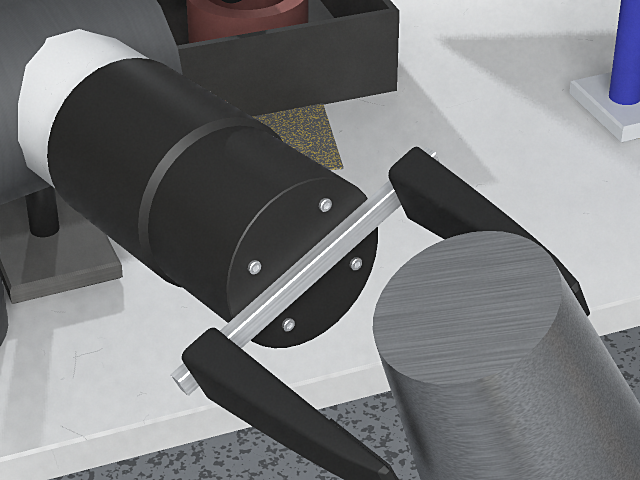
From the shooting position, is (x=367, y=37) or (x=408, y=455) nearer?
(x=367, y=37)

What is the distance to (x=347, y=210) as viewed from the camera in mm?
552

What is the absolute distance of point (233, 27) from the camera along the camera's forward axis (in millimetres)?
1293

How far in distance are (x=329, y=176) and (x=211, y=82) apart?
0.69 metres

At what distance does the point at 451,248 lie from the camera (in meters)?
0.46

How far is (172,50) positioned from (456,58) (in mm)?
689

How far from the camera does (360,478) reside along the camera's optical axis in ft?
1.57

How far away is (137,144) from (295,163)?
0.07 meters

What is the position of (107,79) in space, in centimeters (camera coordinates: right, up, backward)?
(-8.4, 6.4, -61.0)

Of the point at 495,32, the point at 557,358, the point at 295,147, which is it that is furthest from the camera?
the point at 495,32

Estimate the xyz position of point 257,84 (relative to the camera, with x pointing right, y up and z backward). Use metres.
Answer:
(-0.050, 0.125, -1.239)

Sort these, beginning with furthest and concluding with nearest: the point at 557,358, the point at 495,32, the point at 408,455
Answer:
the point at 408,455, the point at 495,32, the point at 557,358

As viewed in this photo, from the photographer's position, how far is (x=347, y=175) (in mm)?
1188

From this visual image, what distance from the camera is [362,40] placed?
1.25 metres

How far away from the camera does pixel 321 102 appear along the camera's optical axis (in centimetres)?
127.1

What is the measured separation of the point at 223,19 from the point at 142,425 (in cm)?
44.6

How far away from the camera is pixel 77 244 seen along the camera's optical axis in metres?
1.09

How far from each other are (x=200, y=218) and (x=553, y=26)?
895 mm

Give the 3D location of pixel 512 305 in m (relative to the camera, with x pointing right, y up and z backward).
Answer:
(0.054, -0.018, -0.434)

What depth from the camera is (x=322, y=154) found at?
3.967 ft

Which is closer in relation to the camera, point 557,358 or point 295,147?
point 557,358

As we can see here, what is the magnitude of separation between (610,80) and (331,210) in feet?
2.53

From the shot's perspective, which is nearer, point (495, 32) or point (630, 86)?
point (630, 86)
